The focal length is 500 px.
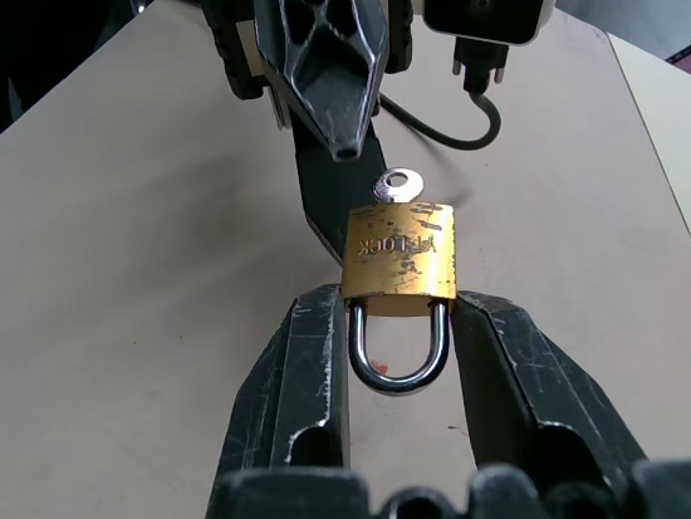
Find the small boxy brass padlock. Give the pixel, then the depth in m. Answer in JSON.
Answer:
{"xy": [397, 256], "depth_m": 0.102}

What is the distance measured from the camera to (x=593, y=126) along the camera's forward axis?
1.389ft

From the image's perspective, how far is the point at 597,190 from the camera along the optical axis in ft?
1.154

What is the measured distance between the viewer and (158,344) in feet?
0.571

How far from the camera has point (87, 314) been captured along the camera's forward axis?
0.171 meters

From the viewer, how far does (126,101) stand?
23.7 centimetres

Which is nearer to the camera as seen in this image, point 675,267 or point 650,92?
point 675,267

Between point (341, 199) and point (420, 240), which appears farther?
point (341, 199)

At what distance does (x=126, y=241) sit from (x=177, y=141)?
0.204ft

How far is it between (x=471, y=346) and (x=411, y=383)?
1.3 cm

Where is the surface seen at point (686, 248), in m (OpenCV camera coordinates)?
(0.248, -0.008, 0.350)

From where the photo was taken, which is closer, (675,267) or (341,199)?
(341,199)

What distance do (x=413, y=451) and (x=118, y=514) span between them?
0.100 metres

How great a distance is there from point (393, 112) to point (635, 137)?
26.6cm

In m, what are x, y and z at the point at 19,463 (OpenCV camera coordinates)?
(-0.091, 0.057, 0.139)

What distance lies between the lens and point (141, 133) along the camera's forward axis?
22.8 cm

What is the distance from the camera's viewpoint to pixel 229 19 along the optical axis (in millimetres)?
142

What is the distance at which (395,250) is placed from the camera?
0.103 meters
